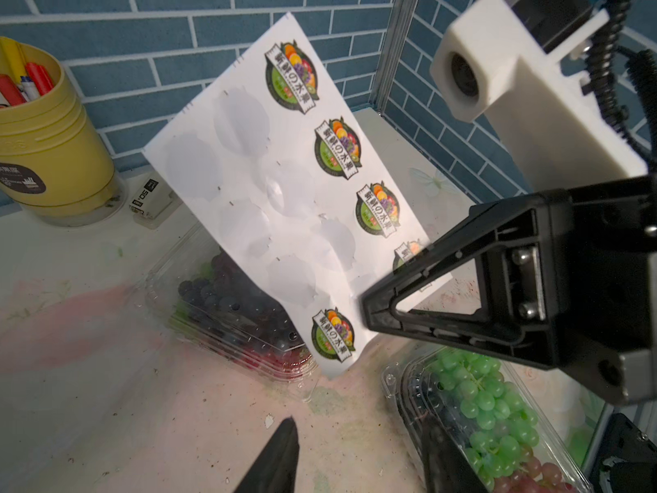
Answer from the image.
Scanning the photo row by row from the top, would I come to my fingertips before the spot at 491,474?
Yes.
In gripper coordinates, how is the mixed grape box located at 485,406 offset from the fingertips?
The hand-frame displacement from the fingertips to the mixed grape box located at 485,406 is 133 mm right, 167 mm down and 134 mm forward.
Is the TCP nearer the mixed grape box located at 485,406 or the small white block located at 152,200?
Of the mixed grape box located at 485,406 and the small white block located at 152,200, the manipulator's fingertips sit nearer to the mixed grape box.
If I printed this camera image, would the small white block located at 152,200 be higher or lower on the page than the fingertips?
In the camera image, the small white block located at 152,200 appears higher than the fingertips.
